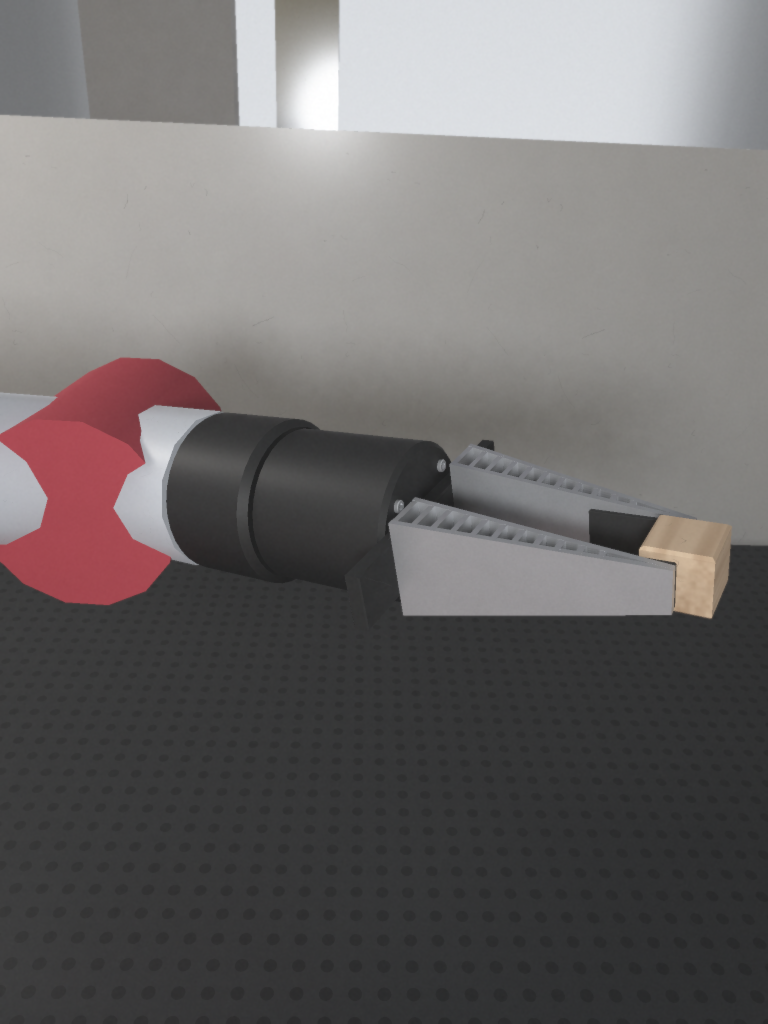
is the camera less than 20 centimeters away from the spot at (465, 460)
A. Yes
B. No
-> B
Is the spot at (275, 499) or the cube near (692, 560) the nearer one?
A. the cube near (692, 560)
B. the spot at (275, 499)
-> A
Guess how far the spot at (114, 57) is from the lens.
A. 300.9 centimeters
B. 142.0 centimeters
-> A
